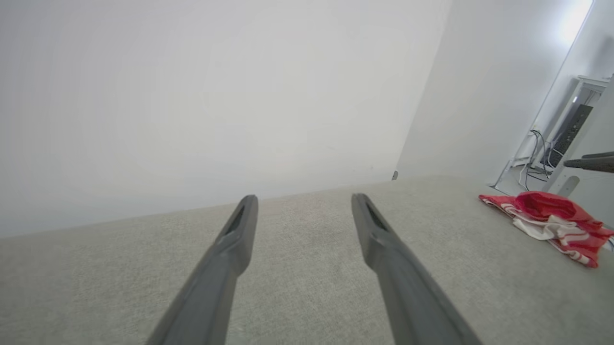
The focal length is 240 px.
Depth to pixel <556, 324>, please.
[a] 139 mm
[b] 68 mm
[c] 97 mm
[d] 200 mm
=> d
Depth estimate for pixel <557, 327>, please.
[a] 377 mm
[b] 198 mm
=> b
